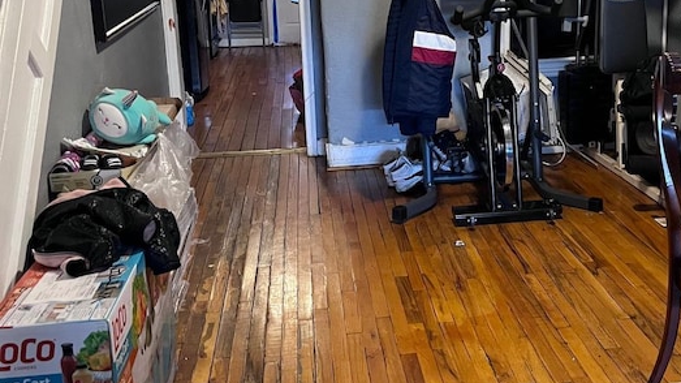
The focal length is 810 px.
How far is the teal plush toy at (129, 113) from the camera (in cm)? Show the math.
Edges: (87, 118), (171, 118)
Physical size: about 31.8 cm
Size in the image = 171 - 87 = 84 px
Distance from the camera = focal length * physical size / size in the image = 810 * 31.8 / 84 = 306.6 cm
